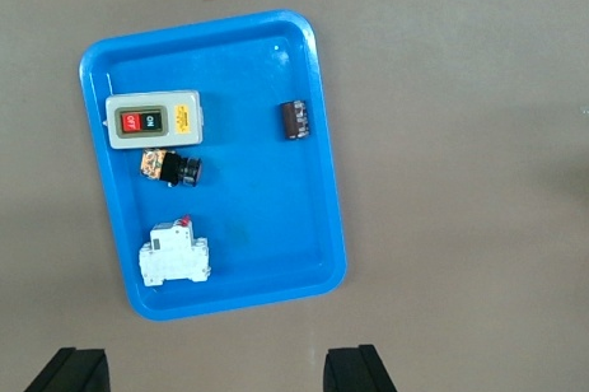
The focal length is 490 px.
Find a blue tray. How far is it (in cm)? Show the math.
Pixel: (262, 204)
Edge pixels: (192, 25), (239, 307)
Size in pixels = √((239 − 192)² + (307 − 25)²) = 286 px
Actual size ≈ 33.1 cm
Distance = focal length × actual size ÷ size in pixels = 490 × 33.1 ÷ 286 = 56.7 cm
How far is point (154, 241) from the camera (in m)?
0.572
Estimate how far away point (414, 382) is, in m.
0.649
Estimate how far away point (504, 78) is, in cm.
58.2
